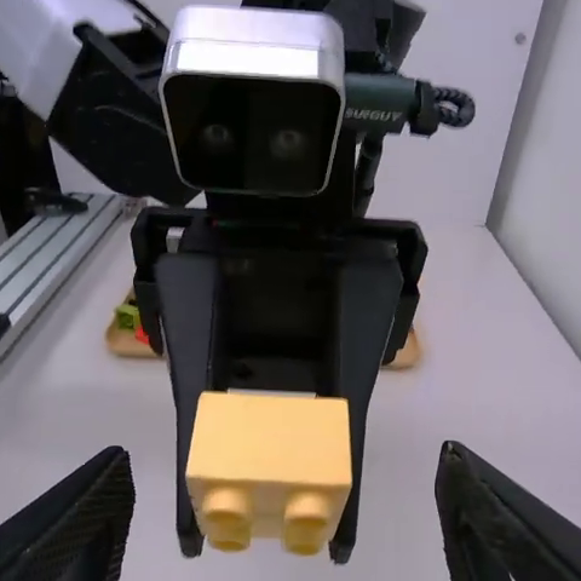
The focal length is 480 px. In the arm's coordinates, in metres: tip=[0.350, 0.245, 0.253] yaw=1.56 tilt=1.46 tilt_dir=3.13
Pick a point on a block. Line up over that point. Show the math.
Block: pixel (269, 460)
Going straight down, the gripper lands at: (283, 470)
Gap right in the image: about -0.003 m
Gap up in the image: about -0.001 m
Image right, in the arm's axes = (cos(yaw), sin(yaw)) = (cos(1.56), sin(1.56)) = (0.011, 1.000)
Image up, in the arm's axes = (-sin(yaw), cos(yaw)) = (-1.000, 0.011)
Move = gap right * image right + gap up * image up = -0.003 * (0.011, 1.000) + (-0.001) * (-1.000, 0.011) = (0.001, -0.003) m
Target = tip + move = (0.350, 0.245) + (0.001, -0.003) = (0.351, 0.242) m
Distance to move = sqrt(0.001^2 + (-0.003)^2) = 0.003 m
Lined up before moving (within 0.02 m)? 0.003 < 0.02, so yes
